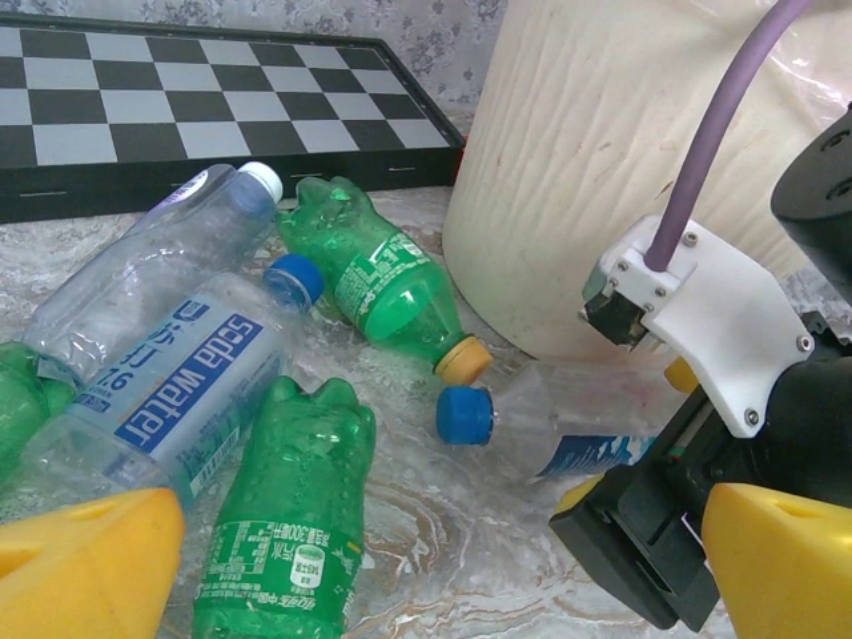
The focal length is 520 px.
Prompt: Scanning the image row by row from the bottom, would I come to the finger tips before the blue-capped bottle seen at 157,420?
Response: yes

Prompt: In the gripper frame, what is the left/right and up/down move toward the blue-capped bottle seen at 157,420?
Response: left: 110 mm and down: 51 mm

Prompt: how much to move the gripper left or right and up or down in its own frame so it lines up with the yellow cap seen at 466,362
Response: right: 15 mm and down: 73 mm

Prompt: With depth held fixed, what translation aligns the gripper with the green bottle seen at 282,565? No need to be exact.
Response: left: 54 mm and down: 82 mm

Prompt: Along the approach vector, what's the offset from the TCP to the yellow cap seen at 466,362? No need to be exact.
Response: 180 mm

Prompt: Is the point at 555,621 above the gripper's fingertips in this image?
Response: no

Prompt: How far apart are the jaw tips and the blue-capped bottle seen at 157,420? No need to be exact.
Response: 155 mm

